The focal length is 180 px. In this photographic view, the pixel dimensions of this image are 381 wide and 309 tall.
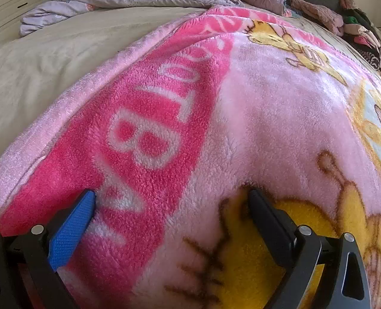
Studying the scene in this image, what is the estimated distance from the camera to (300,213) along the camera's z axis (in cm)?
9.2

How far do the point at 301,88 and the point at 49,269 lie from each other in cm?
24.5

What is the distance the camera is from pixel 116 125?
0.115 metres

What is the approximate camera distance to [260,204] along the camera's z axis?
0.091 metres

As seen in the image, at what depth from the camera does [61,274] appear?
0.204 ft

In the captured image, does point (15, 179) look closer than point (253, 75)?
Yes

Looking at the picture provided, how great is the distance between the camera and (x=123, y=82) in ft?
0.450

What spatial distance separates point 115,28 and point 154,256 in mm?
392

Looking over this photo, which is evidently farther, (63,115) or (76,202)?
(63,115)

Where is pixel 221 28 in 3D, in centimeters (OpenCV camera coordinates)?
(5.9, -21.2, 25.7)

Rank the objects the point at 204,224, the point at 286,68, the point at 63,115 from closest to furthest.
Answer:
1. the point at 204,224
2. the point at 63,115
3. the point at 286,68

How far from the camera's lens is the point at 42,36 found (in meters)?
0.295

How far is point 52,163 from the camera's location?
96 mm

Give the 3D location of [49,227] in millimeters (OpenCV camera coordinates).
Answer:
(-61, 35, 60)

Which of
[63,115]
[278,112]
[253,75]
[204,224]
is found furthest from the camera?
[253,75]

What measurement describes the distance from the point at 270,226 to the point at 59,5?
2.640 ft

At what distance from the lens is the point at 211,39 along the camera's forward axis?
0.659 feet

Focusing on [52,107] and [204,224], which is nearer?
[204,224]

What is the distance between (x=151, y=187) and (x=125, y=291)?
5.8cm

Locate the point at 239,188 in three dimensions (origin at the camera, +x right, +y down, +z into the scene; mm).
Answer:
(29, 20, 103)

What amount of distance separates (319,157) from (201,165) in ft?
0.297

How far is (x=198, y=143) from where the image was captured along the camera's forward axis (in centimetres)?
11.5

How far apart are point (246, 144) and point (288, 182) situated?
3.8 cm
